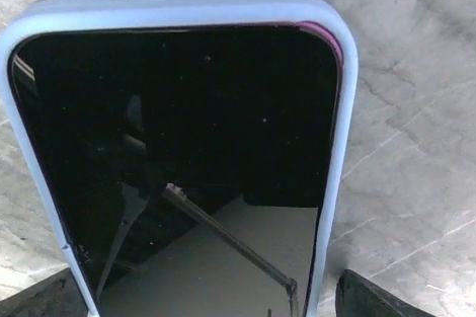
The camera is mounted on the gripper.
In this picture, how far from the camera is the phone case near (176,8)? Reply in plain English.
Looks like 8.4 centimeters.
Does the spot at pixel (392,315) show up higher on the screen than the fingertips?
No.
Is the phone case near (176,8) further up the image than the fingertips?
Yes.
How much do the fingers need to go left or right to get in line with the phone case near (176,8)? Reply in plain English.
0.4 centimeters to the left or so.
